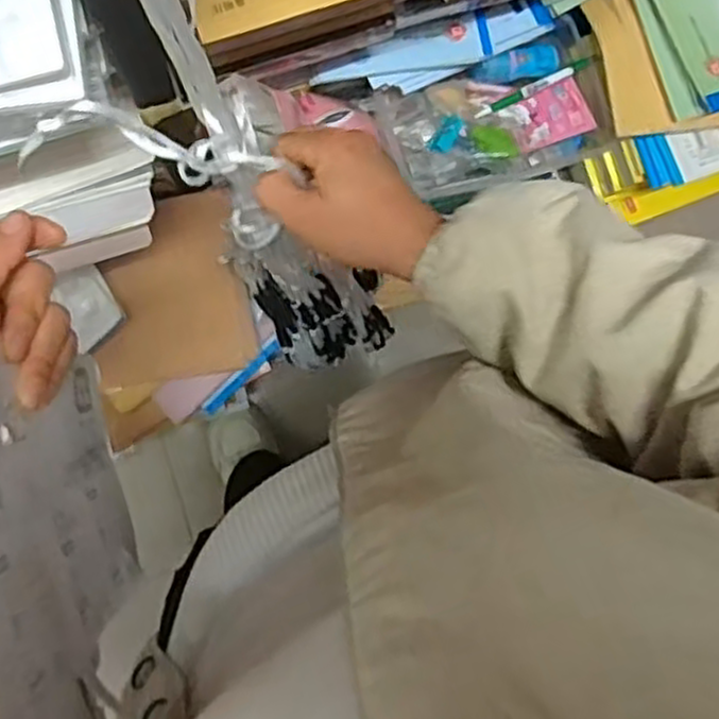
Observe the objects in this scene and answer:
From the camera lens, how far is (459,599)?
0.819 ft

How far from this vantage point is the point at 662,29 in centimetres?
77.6

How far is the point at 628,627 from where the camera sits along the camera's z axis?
0.23 metres

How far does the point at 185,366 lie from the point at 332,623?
58.4 centimetres

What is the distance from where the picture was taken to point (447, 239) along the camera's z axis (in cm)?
42.0

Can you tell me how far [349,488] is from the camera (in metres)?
0.38

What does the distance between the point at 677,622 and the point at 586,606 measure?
0.84 inches

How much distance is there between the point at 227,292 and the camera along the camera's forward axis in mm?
807

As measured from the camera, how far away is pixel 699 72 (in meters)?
0.77

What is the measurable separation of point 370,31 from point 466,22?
0.495ft

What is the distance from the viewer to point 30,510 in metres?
0.34

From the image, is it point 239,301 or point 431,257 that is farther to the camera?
point 239,301

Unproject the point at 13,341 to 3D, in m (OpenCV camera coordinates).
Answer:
(-0.161, -0.010, 0.358)

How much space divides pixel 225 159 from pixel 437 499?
0.759 ft

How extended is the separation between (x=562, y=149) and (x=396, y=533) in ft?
2.23

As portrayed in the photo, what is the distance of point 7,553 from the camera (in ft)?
1.03

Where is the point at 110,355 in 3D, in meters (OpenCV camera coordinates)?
(-0.255, -0.009, 0.797)

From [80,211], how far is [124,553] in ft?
0.83

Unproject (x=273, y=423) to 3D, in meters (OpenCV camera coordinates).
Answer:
(-0.145, 0.088, 1.309)
